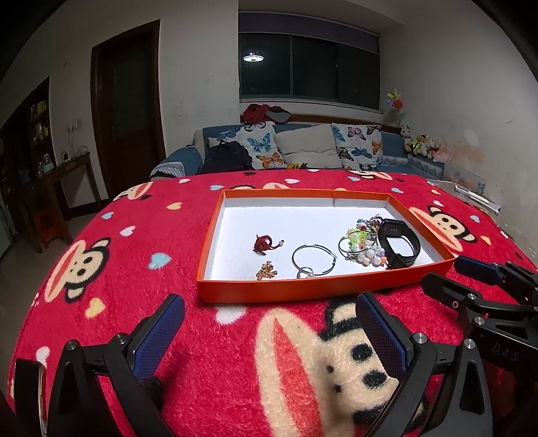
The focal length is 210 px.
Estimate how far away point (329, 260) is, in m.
0.226
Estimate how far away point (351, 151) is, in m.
1.716
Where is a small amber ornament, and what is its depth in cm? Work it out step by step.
Location: (266, 271)
Endpoints: (255, 278), (273, 267)
Size in pixels = sqrt((273 - 255)^2 + (278 - 267)^2) = 21 px
Real size ≈ 2.2 cm
Distance from the camera = focal length * real size / size in pixels = 210 * 2.2 / 21 = 22.0 cm
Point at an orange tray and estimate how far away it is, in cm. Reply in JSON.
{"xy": [286, 294], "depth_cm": 17.2}
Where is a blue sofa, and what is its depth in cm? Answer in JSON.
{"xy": [394, 147], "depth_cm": 187.0}
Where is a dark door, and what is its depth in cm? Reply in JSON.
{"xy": [128, 107], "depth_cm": 154.0}
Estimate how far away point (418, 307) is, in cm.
16.4
